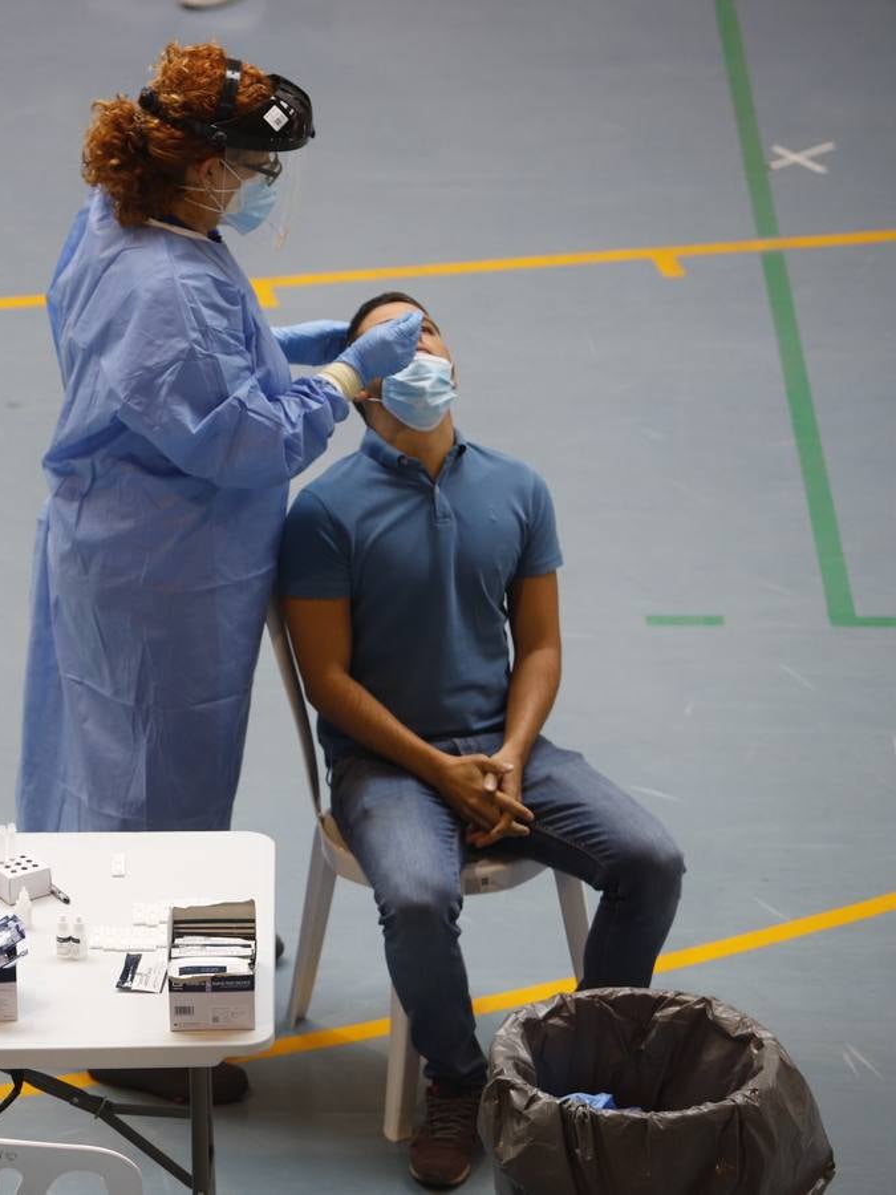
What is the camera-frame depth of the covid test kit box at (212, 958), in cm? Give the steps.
Opposite edges: (211, 903), (211, 1031)
True size parallel to the image plane ≈ 19.7 cm
Size in the image = 1031 - 903 = 128 px
Focal length ≈ 4460 px
Depth = focal length × true size / size in the image = 4460 × 19.7 / 128 = 686.4 cm
